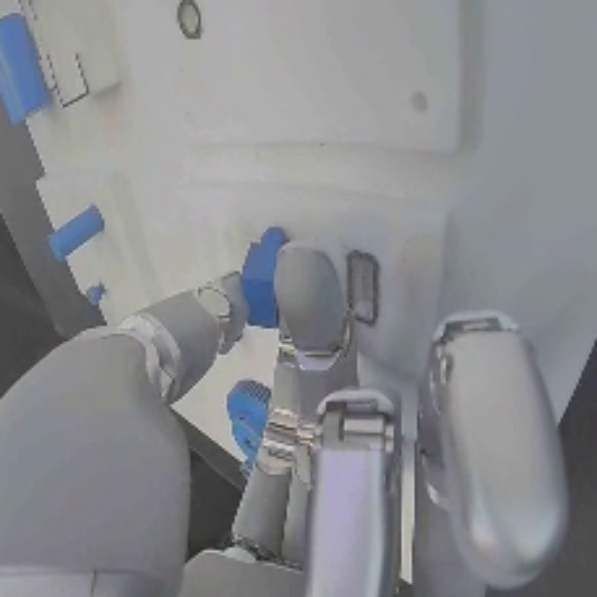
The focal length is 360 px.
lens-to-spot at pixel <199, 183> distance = 16.0 cm
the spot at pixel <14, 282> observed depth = 87.6 cm
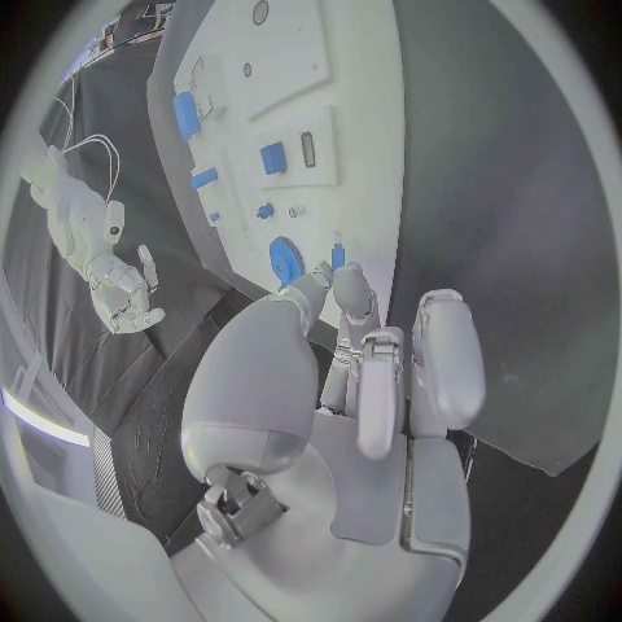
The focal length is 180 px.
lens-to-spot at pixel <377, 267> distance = 15.3 cm
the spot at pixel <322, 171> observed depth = 12.9 cm
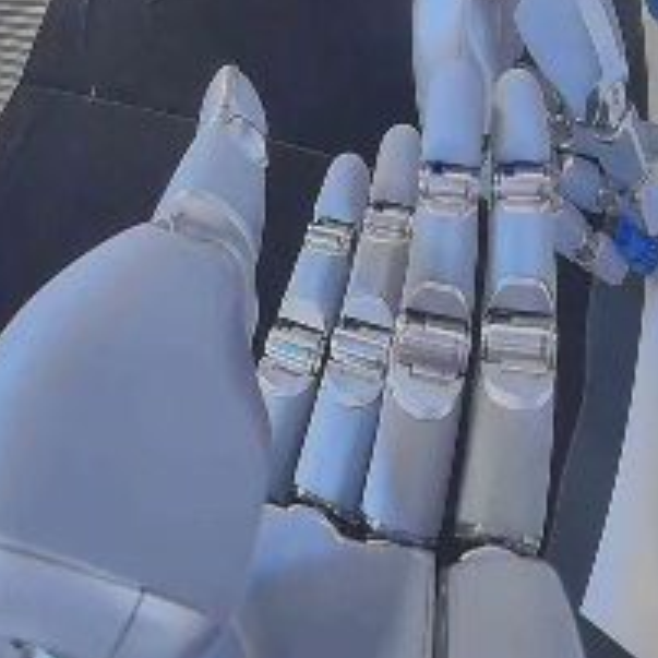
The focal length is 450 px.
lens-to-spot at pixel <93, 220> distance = 78.0 cm
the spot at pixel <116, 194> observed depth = 78.8 cm
